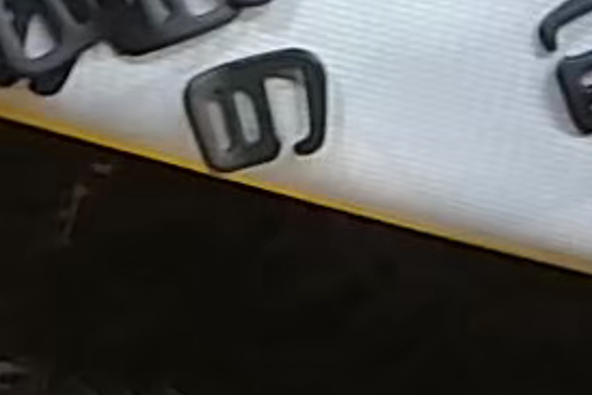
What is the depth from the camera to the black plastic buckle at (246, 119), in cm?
21.1
